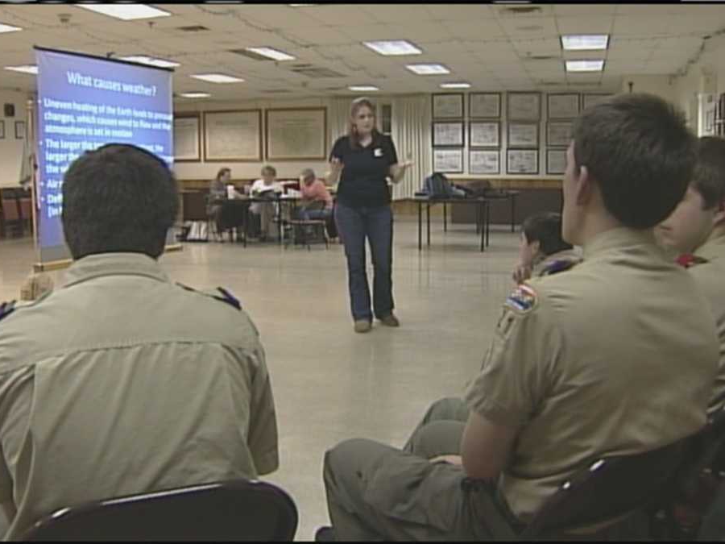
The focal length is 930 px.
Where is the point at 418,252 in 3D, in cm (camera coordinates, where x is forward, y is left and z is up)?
(1143, -69, 24)

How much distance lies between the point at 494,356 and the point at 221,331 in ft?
1.44

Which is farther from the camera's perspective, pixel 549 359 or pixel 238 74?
pixel 238 74

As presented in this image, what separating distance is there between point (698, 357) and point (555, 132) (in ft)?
54.8

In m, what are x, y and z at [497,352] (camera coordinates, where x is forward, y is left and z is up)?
(1.47, -0.21, -0.13)

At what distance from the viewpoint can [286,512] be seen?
53.3 inches

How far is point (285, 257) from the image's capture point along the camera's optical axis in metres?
11.0

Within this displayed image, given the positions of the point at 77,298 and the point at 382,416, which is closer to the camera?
the point at 77,298

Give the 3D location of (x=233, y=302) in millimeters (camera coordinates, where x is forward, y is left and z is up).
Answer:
(1561, 218, -52)

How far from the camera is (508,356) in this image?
1.44m

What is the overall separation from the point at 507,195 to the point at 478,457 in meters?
13.3

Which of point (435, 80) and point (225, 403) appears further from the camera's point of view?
point (435, 80)

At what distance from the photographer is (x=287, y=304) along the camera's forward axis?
7.22m

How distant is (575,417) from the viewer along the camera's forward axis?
4.77 ft

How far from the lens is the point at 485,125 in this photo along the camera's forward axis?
59.3 ft

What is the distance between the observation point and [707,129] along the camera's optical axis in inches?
452

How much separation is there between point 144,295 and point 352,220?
14.2 ft

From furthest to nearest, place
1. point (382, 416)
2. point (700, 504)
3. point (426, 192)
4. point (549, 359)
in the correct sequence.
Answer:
1. point (426, 192)
2. point (382, 416)
3. point (700, 504)
4. point (549, 359)

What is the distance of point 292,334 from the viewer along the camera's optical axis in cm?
592

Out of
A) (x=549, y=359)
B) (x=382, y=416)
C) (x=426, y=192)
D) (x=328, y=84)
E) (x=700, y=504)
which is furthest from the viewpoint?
(x=328, y=84)

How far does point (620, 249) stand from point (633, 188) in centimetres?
10

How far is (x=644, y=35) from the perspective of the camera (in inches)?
409

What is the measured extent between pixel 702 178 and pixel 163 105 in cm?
661
